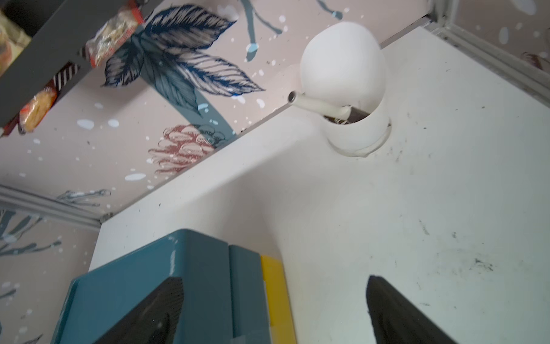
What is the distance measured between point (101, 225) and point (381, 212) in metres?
0.89

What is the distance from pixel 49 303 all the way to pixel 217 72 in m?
0.78

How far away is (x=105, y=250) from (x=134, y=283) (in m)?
0.62

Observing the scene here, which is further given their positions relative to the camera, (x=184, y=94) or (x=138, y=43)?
(x=184, y=94)

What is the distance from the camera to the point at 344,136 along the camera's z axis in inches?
13.26

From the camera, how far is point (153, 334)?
0.08m

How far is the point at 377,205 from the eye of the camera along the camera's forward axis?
1.128 feet

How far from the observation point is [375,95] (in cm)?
31.8

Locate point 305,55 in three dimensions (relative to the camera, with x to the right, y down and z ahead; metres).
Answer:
(0.047, -0.169, 0.316)

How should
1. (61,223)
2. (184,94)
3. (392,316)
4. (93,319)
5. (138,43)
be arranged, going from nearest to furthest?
(392,316) < (93,319) < (138,43) < (184,94) < (61,223)

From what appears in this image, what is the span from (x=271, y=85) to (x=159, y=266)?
0.48 meters

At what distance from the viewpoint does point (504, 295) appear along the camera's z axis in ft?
0.79

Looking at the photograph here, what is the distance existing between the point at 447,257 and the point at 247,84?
1.668 feet

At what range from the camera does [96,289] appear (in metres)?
0.21

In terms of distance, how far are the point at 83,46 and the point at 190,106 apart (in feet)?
0.92

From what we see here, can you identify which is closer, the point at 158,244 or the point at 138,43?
the point at 158,244

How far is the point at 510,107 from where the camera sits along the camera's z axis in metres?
0.32

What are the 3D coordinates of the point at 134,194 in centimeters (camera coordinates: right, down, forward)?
(-50.3, 7.6, 72.3)

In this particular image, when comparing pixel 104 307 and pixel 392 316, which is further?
pixel 104 307

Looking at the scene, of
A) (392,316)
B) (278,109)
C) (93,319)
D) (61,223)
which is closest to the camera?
(392,316)

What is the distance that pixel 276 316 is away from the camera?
284 mm

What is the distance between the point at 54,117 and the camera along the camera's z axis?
47.9 centimetres

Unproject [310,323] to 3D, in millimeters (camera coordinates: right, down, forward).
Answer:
(54, 215, 313)
